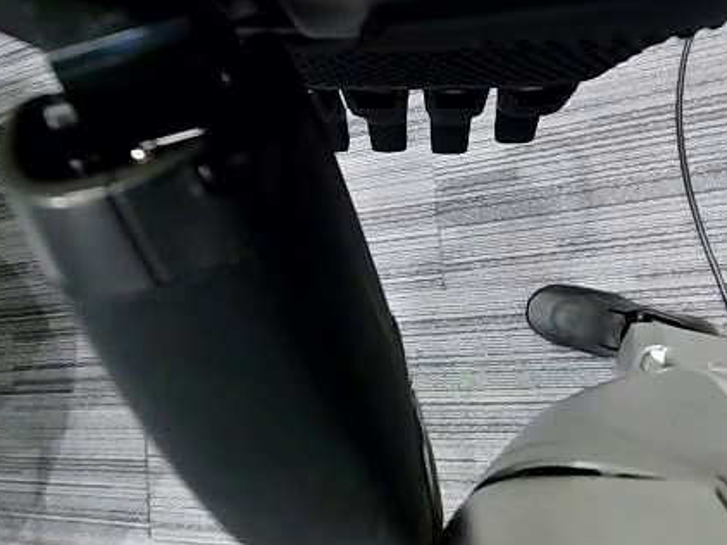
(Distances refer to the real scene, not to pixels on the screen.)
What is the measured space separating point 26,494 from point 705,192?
1.175 meters

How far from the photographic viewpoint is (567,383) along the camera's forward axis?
1.949 feet

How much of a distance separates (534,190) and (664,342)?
34.7 cm

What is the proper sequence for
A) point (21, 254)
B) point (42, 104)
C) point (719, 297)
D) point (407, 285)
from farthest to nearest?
point (21, 254) → point (407, 285) → point (719, 297) → point (42, 104)

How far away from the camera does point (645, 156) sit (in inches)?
22.07

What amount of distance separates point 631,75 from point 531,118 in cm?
55.2

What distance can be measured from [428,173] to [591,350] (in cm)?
30.1

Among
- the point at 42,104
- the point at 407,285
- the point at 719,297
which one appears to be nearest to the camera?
the point at 42,104

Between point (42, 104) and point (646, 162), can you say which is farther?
point (646, 162)

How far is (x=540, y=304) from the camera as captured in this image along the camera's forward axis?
592 millimetres

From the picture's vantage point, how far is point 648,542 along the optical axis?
0.268 feet

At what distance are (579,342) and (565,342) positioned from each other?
0.017 metres

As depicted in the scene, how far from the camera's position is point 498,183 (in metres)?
0.635

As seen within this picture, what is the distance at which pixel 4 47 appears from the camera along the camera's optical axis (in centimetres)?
109.9

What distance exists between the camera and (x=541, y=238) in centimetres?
61.1

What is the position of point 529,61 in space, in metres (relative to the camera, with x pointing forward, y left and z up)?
(0.068, -0.023, 0.029)

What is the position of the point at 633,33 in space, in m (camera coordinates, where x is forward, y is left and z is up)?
(0.059, -0.033, 0.029)

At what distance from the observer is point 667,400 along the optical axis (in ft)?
0.549

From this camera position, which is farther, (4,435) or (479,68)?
(4,435)

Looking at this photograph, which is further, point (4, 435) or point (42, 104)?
point (4, 435)

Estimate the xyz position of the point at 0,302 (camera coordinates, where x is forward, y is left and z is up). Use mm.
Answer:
(1054, 675, -54)

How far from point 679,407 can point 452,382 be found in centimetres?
50.3

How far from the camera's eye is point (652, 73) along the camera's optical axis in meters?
0.559
